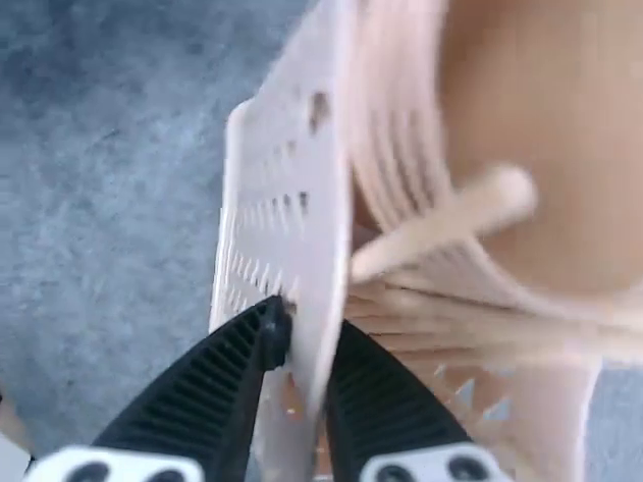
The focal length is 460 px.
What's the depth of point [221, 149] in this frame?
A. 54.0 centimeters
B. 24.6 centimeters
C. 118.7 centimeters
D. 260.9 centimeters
B.
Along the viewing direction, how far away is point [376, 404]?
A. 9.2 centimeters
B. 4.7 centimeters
A.
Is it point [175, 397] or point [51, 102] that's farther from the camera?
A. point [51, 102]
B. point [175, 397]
A.
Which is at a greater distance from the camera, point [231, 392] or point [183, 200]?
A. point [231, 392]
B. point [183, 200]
B.
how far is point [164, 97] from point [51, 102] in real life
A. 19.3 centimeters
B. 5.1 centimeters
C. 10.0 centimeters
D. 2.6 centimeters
B.
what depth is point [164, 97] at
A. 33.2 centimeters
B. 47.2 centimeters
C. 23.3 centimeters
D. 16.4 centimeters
C.
